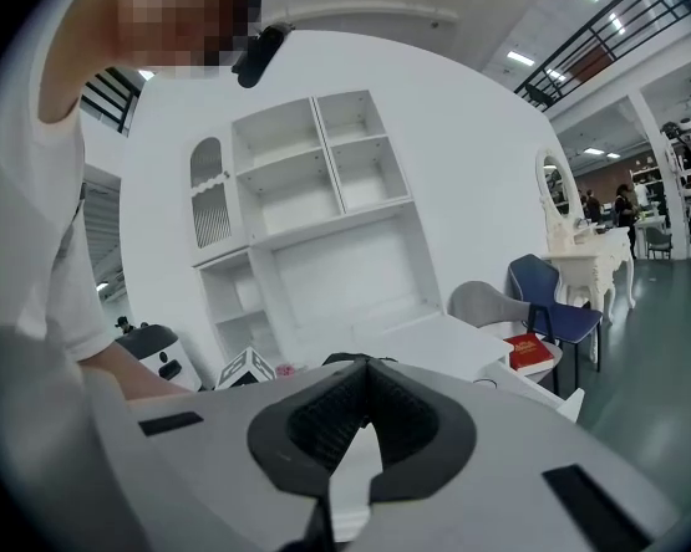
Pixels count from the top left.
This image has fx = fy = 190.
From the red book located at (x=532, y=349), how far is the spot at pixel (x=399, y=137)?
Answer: about 130.4 centimetres
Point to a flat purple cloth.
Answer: I don't see a flat purple cloth.
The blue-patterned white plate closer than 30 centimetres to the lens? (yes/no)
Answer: I don't see the blue-patterned white plate anywhere in the frame.
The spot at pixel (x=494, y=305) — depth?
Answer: about 86.6 centimetres
